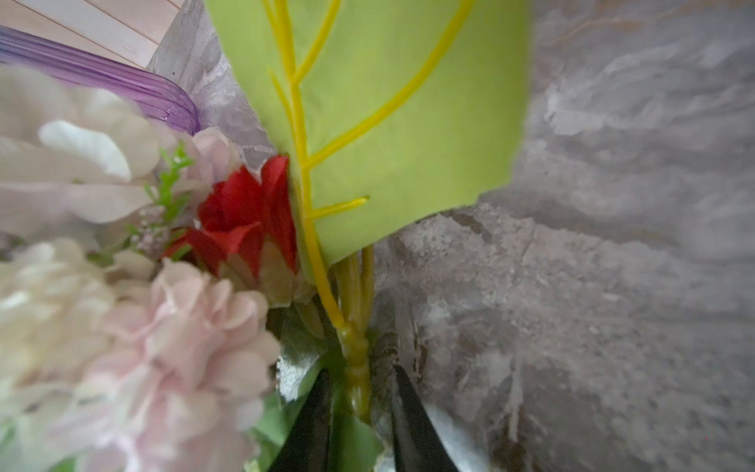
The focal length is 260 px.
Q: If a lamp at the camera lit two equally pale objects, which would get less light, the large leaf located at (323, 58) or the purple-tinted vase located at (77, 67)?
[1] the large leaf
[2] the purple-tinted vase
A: [2] the purple-tinted vase
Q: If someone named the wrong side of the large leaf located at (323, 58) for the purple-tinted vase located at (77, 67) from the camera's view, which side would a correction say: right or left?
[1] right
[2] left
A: [2] left
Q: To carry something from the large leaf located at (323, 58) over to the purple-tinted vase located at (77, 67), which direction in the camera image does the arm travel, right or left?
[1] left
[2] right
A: [1] left
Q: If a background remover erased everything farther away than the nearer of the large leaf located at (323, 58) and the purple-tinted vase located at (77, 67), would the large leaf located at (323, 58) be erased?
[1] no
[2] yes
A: [1] no
